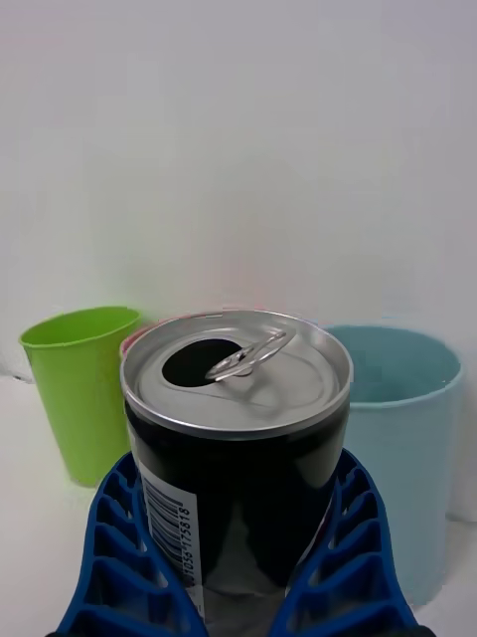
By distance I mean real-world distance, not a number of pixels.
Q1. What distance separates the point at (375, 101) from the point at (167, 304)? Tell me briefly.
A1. Around 14.3 inches.

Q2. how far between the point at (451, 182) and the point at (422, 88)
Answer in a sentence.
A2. My estimate is 3.3 inches.

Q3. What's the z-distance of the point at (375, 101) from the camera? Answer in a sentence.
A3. Its depth is about 13.8 inches.

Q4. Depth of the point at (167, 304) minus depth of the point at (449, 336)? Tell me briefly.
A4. About 7.8 inches further away.

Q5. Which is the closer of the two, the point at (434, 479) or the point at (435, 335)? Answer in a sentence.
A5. The point at (434, 479) is nearer the lens.

